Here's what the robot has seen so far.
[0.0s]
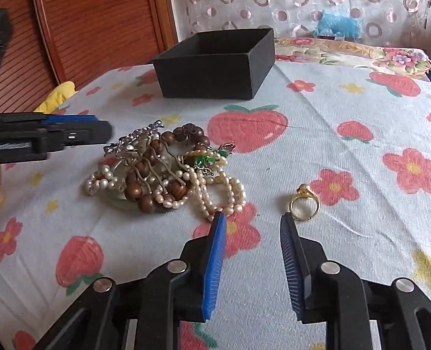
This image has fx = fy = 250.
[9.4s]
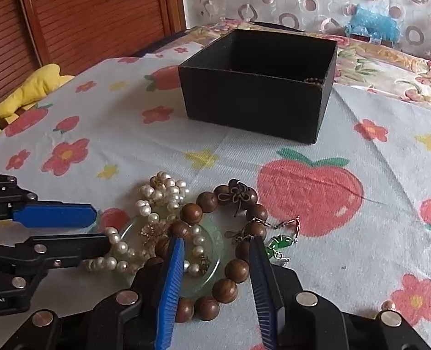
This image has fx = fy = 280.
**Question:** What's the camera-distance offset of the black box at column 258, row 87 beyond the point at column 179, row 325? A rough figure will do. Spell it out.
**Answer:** Eight centimetres

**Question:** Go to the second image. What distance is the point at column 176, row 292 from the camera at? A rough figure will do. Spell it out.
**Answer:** Nine centimetres

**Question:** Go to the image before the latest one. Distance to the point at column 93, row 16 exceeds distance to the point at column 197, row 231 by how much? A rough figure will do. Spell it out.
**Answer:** Sixty-eight centimetres

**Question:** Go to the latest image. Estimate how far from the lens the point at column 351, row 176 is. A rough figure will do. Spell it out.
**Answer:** Twenty centimetres

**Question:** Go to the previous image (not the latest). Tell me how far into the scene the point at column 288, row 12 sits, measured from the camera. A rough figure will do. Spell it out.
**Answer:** One hundred sixty-six centimetres

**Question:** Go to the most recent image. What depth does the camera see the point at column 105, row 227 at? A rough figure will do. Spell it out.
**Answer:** Seventeen centimetres

